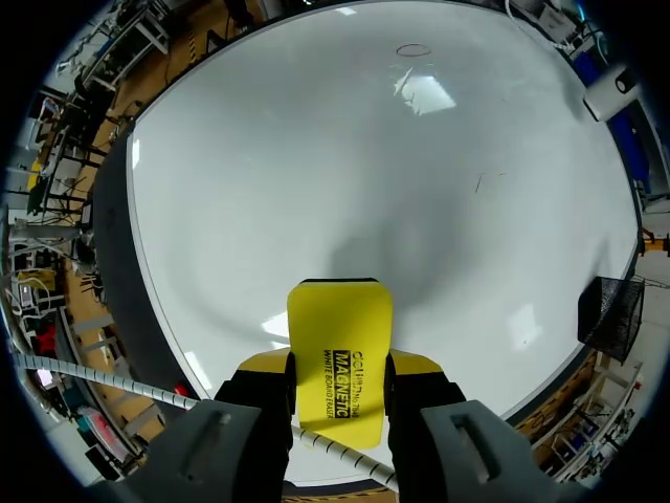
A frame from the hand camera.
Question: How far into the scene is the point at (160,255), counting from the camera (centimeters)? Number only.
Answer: 17.5

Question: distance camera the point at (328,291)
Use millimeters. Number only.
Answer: 92

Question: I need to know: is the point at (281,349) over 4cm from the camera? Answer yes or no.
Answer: yes

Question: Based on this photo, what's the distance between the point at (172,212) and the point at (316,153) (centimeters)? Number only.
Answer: 15.6

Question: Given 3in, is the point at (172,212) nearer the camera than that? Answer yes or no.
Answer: no

